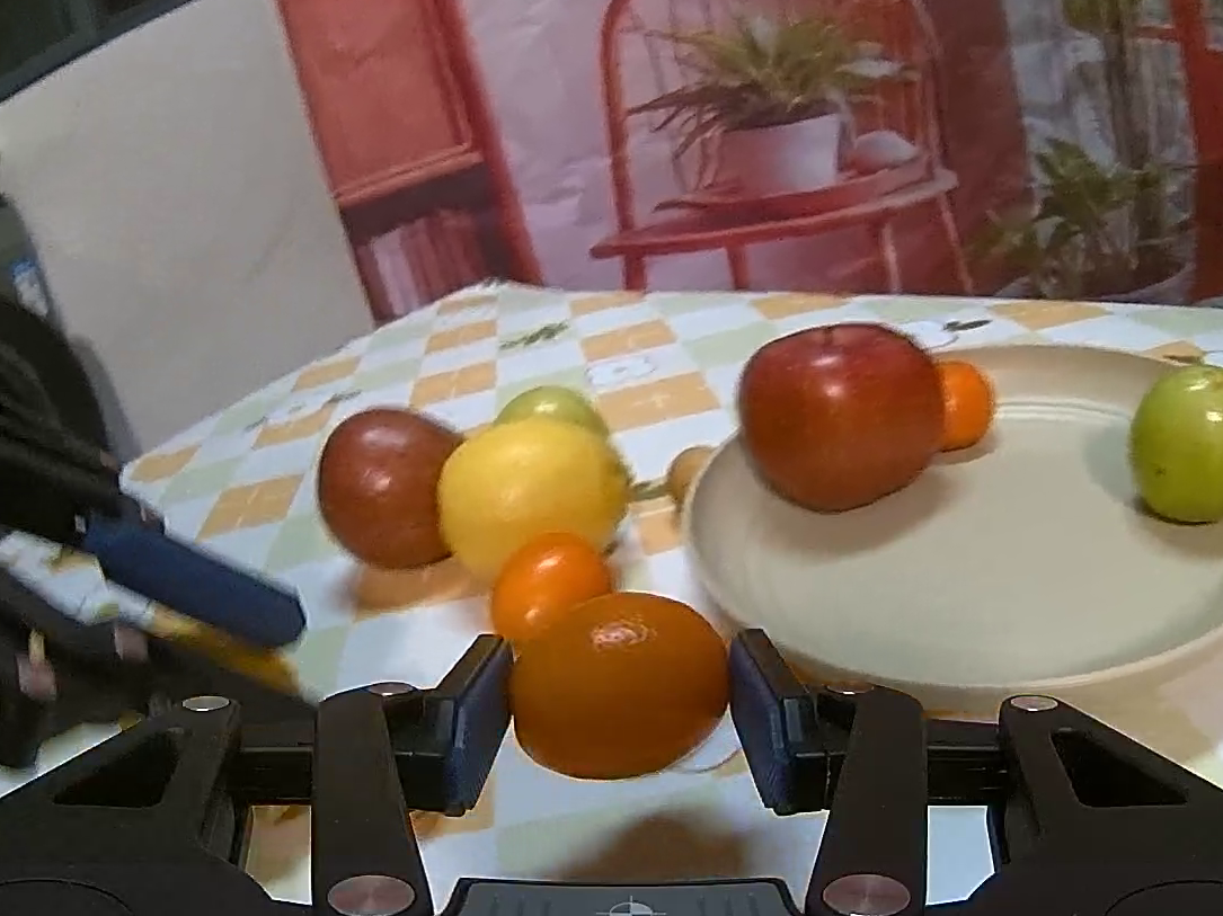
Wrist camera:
1. Which way must the dark red apple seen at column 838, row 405 move to reach the small orange seen at column 556, row 572, left or right?
A: left
B: right
A
2. To sit in the horizontal centre of the image, should the beige plate seen at column 1019, row 568 move right or left?
A: left
B: right
A
3. what's the camera-frame offset from the green fruit seen at column 1201, row 425 to the small orange seen at column 556, row 572 (left/right, up/down, forward/back)?
A: right: 18.3 cm, up: 4.2 cm, forward: 4.2 cm
B: left: 18.3 cm, down: 4.2 cm, forward: 4.2 cm
C: left: 18.3 cm, up: 4.2 cm, forward: 4.2 cm
D: right: 18.3 cm, down: 4.2 cm, forward: 4.2 cm
B
4. Assuming the beige plate seen at column 1019, row 568 stays put, should the green fruit seen at column 1201, row 425 be carried down or up in the picture to reach it?
A: up
B: down
B
5. In the camera image, is the dark red apple up or down from the small orange seen at column 556, row 572?
A: up
B: down
A
6. Looking at the gripper camera image, is the dark red apple narrower than 3.3 cm?
A: No
B: Yes
A
